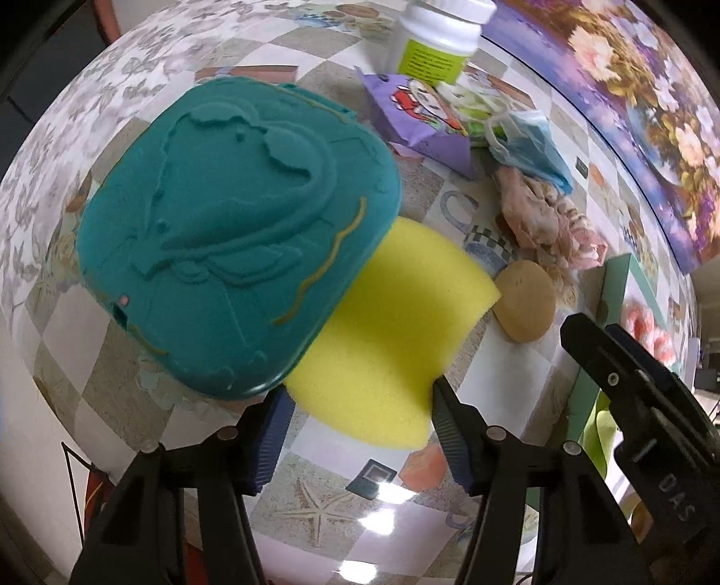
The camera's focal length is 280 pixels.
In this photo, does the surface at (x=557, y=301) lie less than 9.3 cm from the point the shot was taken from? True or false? False.
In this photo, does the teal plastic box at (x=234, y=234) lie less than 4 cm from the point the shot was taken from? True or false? False.
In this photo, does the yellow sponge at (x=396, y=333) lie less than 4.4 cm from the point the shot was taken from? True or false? False.
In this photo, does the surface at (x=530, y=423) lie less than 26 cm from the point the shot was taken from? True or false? True.
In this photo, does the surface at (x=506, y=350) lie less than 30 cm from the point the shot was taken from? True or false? True.
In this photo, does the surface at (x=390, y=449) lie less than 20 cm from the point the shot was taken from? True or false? True.
